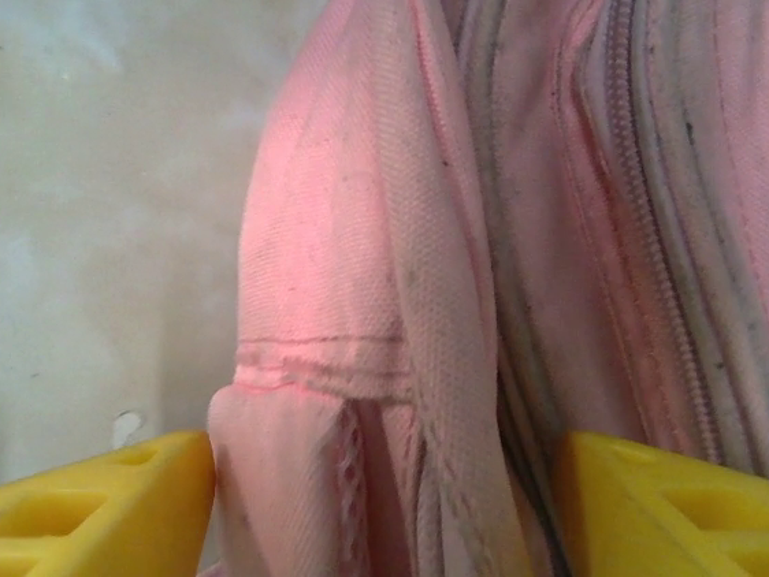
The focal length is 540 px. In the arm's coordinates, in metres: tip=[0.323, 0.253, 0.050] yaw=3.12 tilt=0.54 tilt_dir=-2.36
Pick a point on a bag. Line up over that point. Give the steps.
Bag: pixel (357, 263)
Going straight down, the gripper lands at: (388, 457)
Gap right in the picture ≈ -0.007 m
Gap up in the picture ≈ 0.034 m
Picture right, in the arm's axes = (cos(yaw), sin(yaw)) = (cos(3.12), sin(3.12)) = (-1.000, 0.022)
Picture up, in the arm's axes = (-sin(yaw), cos(yaw)) = (-0.022, -1.000)
Move = gap right * picture right + gap up * picture up = -0.007 * (-1.000, 0.022) + 0.034 * (-0.022, -1.000) = (0.006, -0.034) m
New position = tip + move = (0.323, 0.253) + (0.006, -0.034) = (0.329, 0.219) m
Distance to move = sqrt(0.006^2 + (-0.034)^2) = 0.035 m
Lined up to begin with (within 0.02 m)? 0.035 >= 0.02, so no
